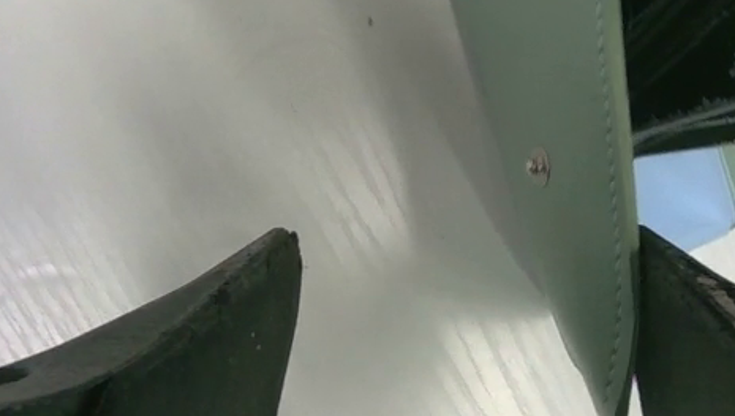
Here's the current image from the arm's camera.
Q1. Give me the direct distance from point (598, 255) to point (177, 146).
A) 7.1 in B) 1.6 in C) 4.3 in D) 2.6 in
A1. C

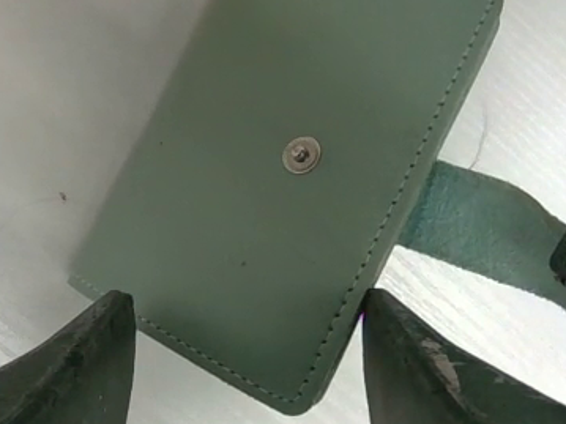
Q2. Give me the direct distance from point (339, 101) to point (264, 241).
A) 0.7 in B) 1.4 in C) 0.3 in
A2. B

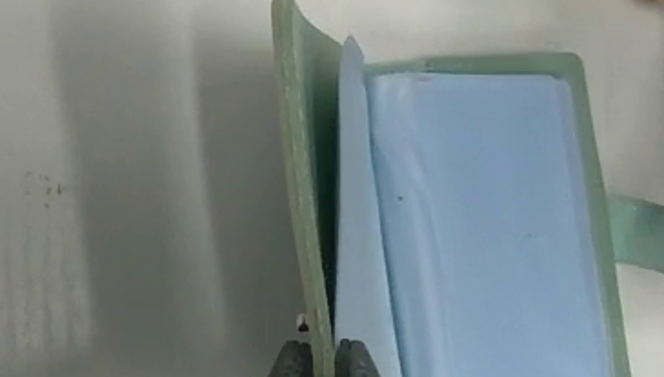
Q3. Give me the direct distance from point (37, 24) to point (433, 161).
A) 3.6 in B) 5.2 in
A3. A

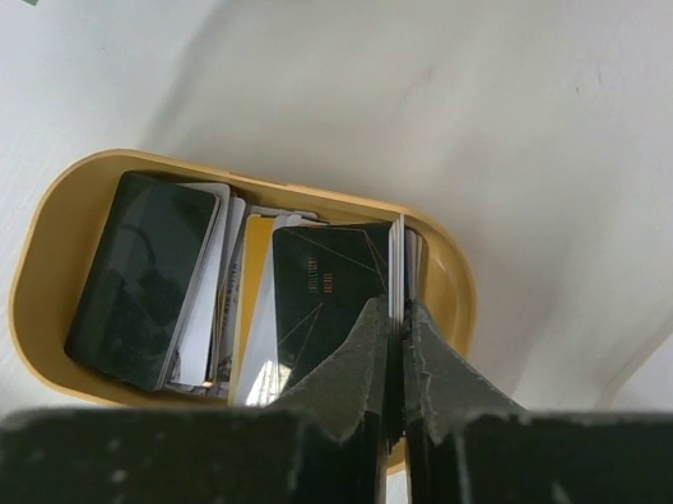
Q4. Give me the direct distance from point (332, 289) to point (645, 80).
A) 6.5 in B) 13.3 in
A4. A

